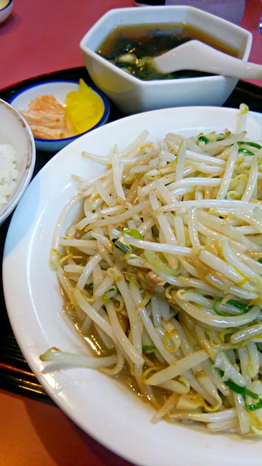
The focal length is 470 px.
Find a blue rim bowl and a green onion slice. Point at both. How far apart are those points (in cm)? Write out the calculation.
Blue rim bowl: pixel (72, 138), depth ≈ 37.6 cm
Green onion slice: pixel (230, 304), depth ≈ 26.7 cm
Gap across the image ≈ 15.5 cm
Depth gap = 37.6 - 26.7 = 10.9 cm
Distance = √(gap across the image² + depth gap²) = √(15.5² + 10.9²) = 18.9 cm
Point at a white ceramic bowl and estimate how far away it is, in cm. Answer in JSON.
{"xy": [161, 89], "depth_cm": 37.1}
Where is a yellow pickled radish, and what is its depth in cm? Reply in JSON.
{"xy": [83, 108], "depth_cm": 41.1}
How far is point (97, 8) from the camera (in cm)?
58.6
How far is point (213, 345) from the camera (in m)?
0.266
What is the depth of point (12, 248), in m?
0.292
